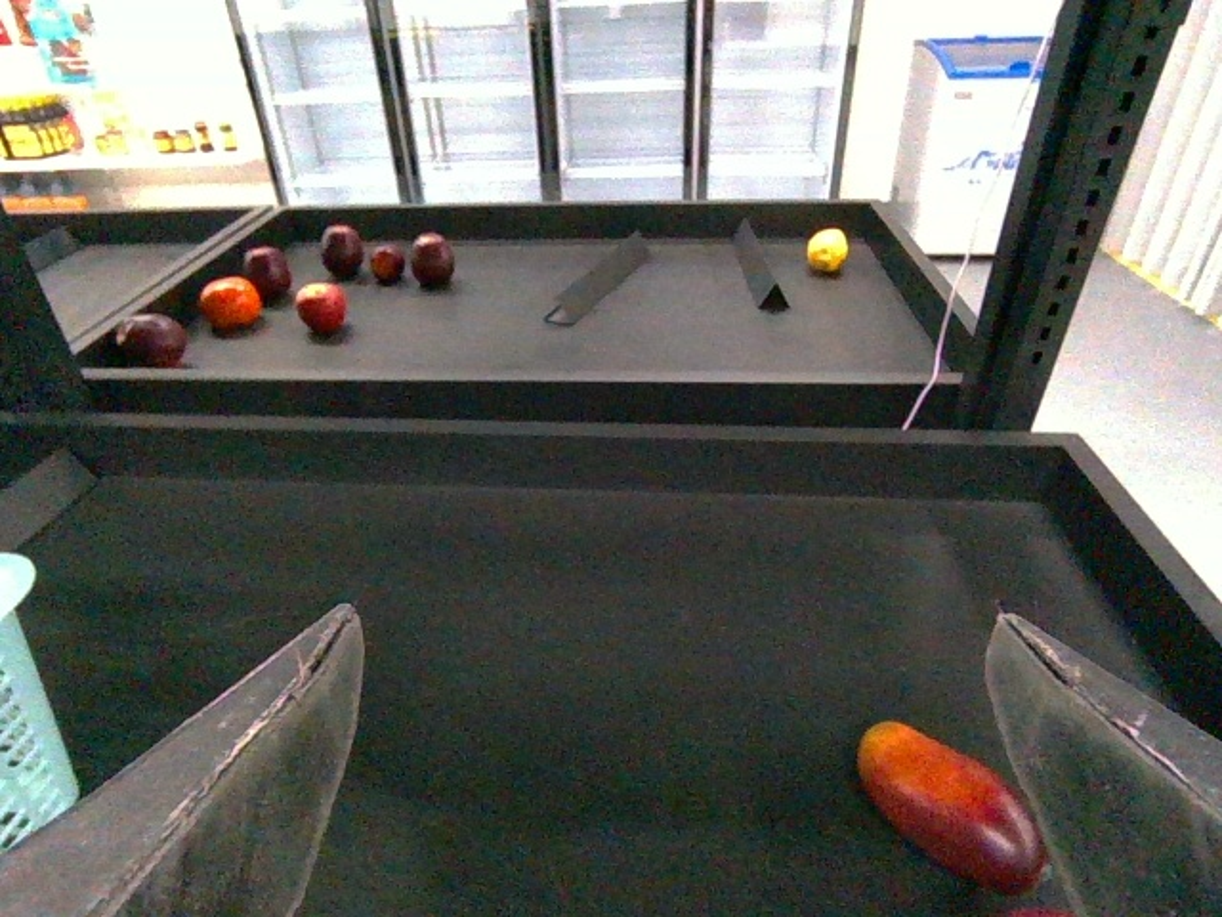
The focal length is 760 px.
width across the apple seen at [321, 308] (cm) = 7.1
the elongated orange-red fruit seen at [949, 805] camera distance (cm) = 46.3
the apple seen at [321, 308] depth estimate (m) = 1.121
